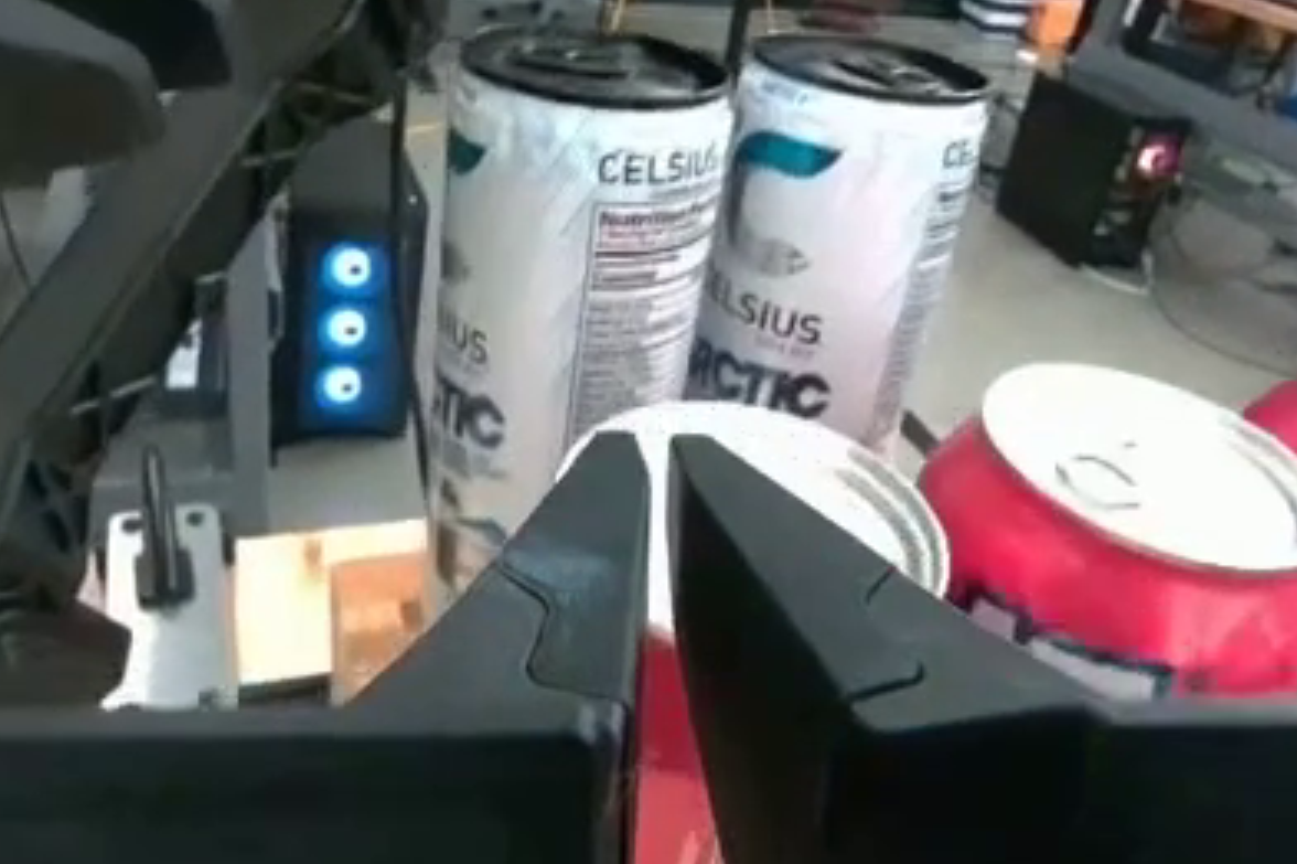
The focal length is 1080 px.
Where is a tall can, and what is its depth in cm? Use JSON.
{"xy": [593, 117], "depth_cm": 19.3}
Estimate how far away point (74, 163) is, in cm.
11.7
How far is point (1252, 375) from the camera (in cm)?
269.3
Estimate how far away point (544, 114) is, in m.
0.194
